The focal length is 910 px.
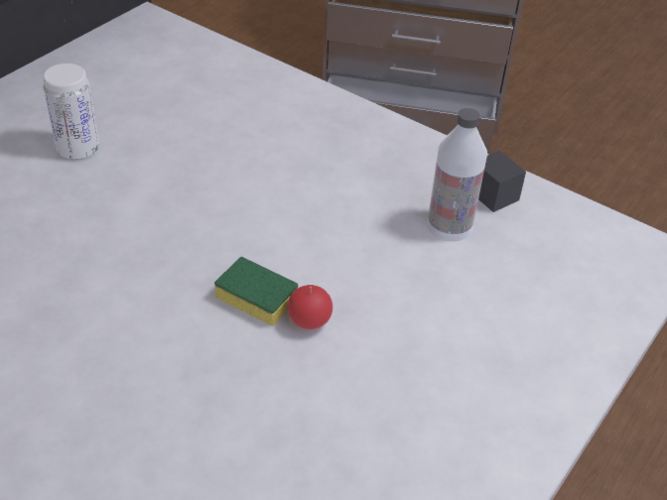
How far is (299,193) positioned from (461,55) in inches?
59.08

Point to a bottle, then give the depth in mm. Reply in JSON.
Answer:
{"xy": [458, 180], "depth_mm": 1291}

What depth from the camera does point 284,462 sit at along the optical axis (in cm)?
108.2

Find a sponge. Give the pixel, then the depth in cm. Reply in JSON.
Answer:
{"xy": [255, 290], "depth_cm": 124.1}

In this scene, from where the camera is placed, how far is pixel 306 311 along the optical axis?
3.924 ft

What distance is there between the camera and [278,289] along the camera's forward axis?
48.96 inches

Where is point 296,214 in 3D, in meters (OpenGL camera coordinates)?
(-0.057, 0.054, -1.402)

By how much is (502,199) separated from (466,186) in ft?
0.459

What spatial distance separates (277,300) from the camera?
48.38 inches

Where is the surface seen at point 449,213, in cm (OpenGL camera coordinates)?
(16.9, 5.3, -133.7)

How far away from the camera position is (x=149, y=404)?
113.5cm

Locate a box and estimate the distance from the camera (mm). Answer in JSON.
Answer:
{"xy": [500, 182], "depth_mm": 1384}

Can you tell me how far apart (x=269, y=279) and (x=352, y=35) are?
5.595 ft

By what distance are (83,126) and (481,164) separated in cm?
62.3

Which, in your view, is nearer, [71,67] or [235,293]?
[235,293]

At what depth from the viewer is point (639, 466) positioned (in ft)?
6.890

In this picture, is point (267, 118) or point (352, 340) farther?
point (267, 118)

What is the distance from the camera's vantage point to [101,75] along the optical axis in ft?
5.426

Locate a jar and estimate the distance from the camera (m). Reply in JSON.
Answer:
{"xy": [70, 111], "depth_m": 1.407}

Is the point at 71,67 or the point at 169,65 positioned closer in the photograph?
the point at 71,67

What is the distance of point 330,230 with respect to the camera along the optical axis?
54.30 inches
